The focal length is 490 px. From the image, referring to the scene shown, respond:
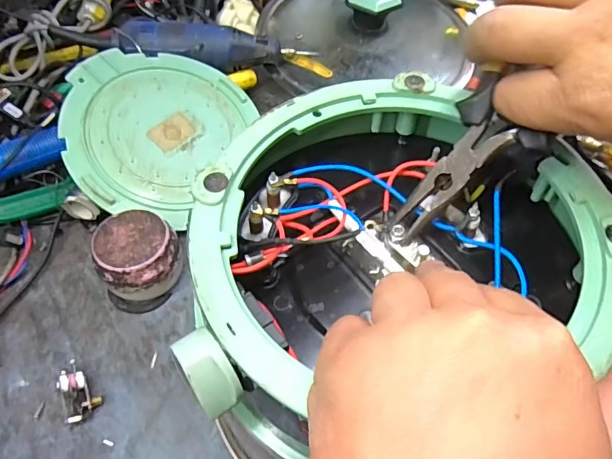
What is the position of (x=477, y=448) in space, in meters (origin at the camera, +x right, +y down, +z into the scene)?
(0.049, 0.062, 0.138)

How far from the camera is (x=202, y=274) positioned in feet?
0.725

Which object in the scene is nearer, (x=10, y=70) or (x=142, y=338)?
(x=142, y=338)

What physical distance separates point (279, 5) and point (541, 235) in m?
0.434

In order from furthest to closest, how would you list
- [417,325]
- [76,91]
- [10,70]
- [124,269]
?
[10,70]
[76,91]
[124,269]
[417,325]

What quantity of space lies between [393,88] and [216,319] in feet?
0.576

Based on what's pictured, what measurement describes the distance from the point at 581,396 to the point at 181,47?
455 mm

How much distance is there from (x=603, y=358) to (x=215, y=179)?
19.2 cm

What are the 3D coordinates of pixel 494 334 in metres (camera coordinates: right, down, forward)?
(0.058, 0.033, 0.150)

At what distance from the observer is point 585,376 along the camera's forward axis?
0.151 metres

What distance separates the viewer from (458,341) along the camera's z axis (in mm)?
150

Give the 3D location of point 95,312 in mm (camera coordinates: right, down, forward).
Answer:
(-167, 66, 391)

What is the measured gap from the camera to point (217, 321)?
8.18 inches

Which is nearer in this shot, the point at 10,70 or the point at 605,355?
the point at 605,355

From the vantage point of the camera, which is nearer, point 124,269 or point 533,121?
point 533,121

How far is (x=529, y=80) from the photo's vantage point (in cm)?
21.8

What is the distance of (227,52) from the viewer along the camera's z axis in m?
0.489

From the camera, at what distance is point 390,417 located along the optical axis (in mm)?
147

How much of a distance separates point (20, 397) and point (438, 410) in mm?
327

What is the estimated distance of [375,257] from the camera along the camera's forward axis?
0.807 feet

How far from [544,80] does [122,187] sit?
33.1 cm

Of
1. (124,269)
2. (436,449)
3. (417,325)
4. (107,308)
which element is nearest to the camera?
(436,449)

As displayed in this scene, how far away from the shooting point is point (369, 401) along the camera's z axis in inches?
5.96
